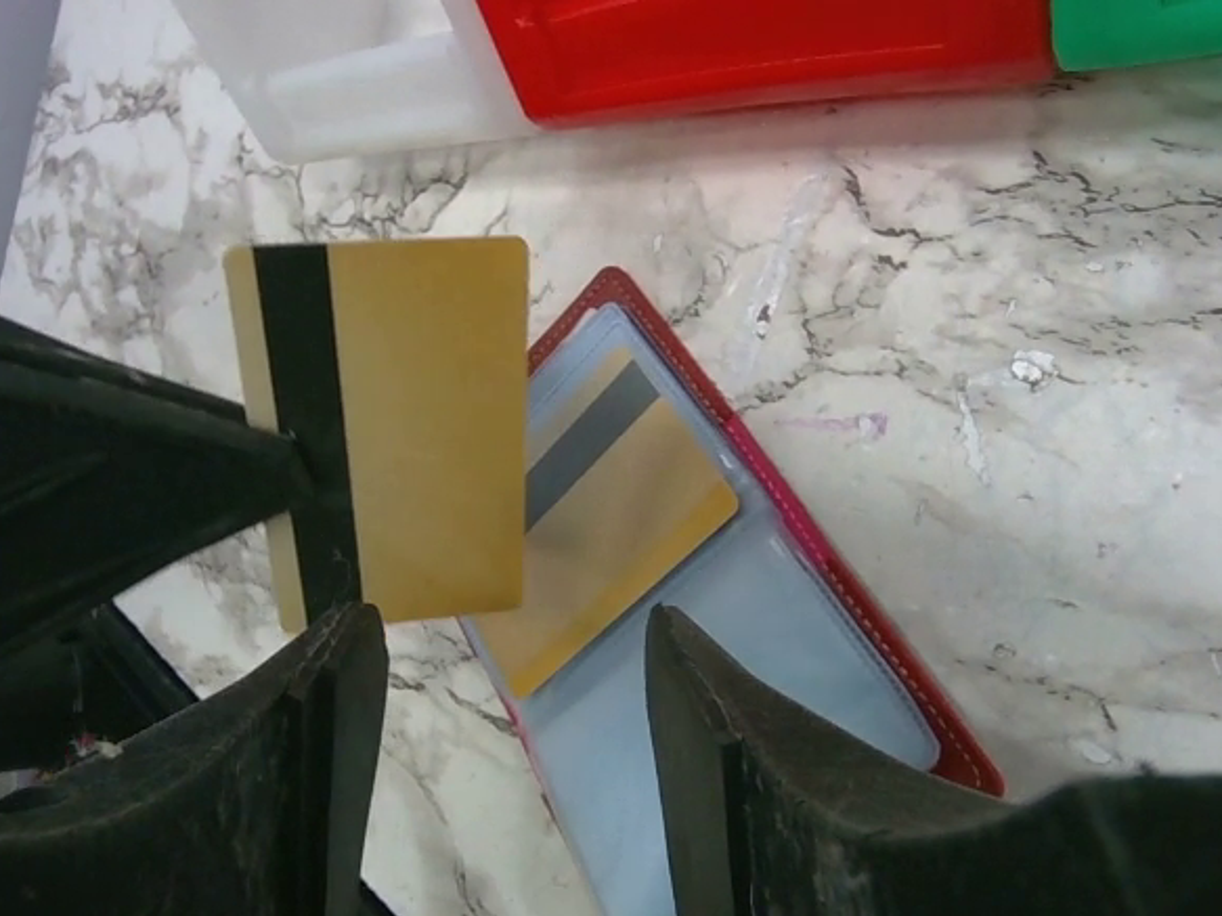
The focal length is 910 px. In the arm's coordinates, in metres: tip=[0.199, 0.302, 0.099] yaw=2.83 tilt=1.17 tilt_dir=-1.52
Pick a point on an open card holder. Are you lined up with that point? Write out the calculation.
Open card holder: pixel (784, 652)
Going straight down, the gripper lands at: (759, 631)
Error right in the picture ≈ 0.010 m
Error up in the picture ≈ -0.006 m
Picture right, in the arm's axes = (cos(yaw), sin(yaw)) = (cos(2.83), sin(2.83)) = (-0.952, 0.307)
Picture up, in the arm's axes = (-sin(yaw), cos(yaw)) = (-0.307, -0.952)
Move = error right × picture right + error up × picture up = 0.010 × (-0.952, 0.307) + (-0.006) × (-0.307, -0.952) = (-0.008, 0.009) m
New position = tip + move = (0.199, 0.302) + (-0.008, 0.009) = (0.191, 0.311) m
Distance to move = √((-0.008)² + 0.009²) = 0.012 m
Lined up (within 0.02 m)? 0.012 < 0.02, so yes
